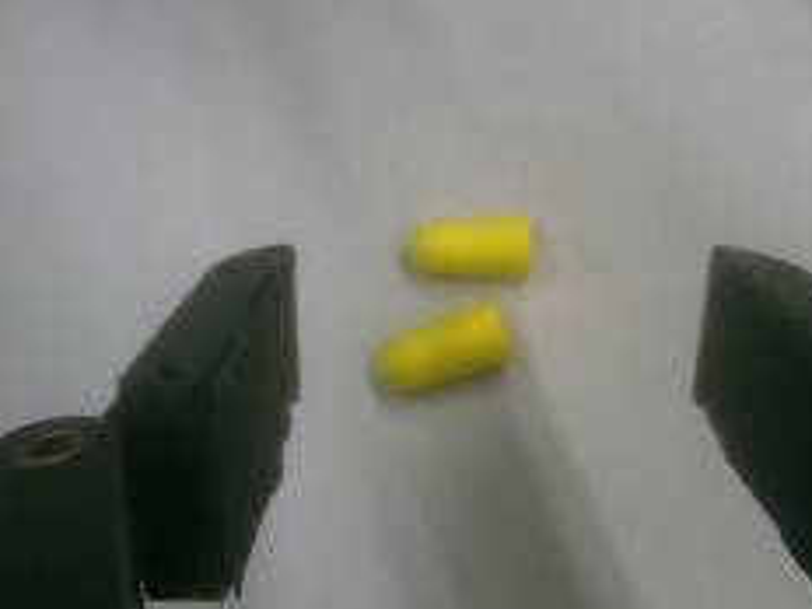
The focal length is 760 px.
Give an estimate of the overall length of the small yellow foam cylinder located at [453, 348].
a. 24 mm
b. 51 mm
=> a
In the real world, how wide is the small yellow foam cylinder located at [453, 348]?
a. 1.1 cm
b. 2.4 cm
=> a
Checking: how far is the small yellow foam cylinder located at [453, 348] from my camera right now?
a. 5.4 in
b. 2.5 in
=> a
